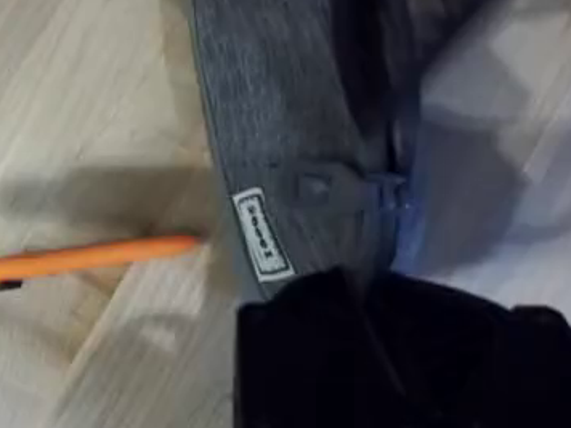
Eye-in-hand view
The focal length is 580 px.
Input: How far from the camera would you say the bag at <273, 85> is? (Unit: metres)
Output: Close to 0.199 m.
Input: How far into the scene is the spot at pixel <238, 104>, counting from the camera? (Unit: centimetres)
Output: Roughly 20.6 cm.
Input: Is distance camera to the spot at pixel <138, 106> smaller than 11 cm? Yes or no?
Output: No
